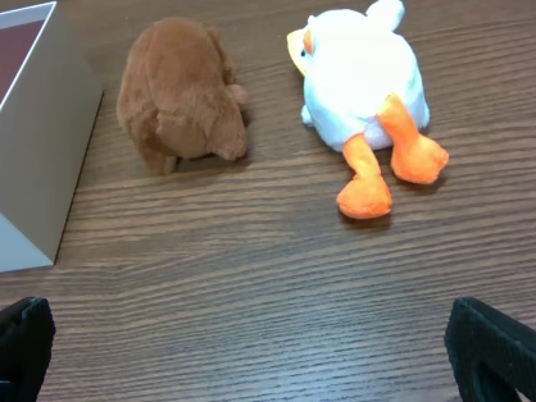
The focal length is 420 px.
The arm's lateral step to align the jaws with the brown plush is 41 mm to the left.
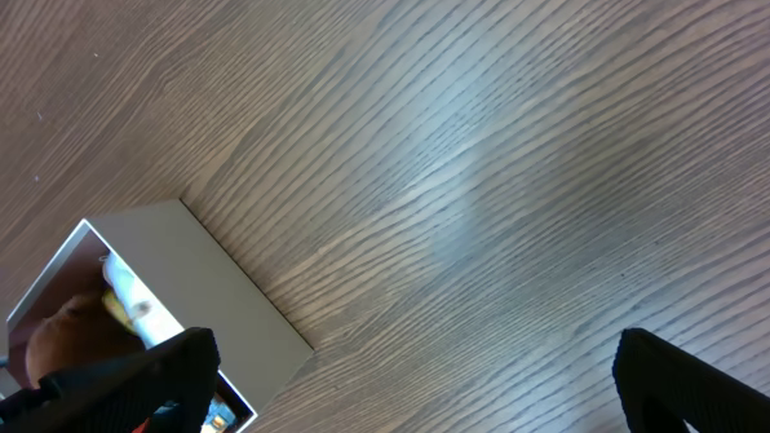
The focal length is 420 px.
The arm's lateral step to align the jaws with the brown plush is 283 mm to the left.
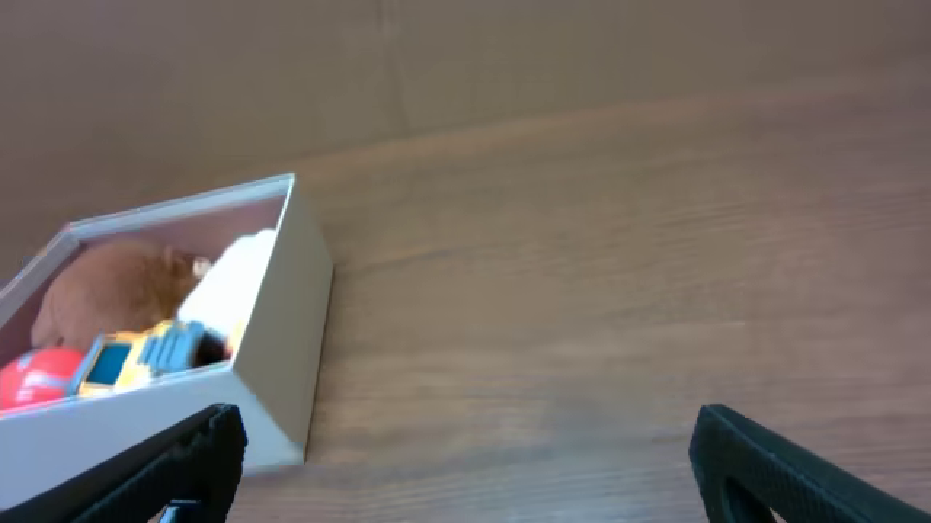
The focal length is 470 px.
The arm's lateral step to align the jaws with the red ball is 253 mm to the left.
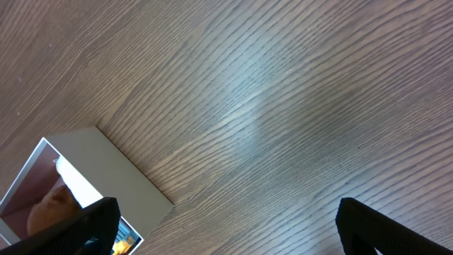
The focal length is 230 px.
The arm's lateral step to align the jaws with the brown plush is 261 mm to the left.
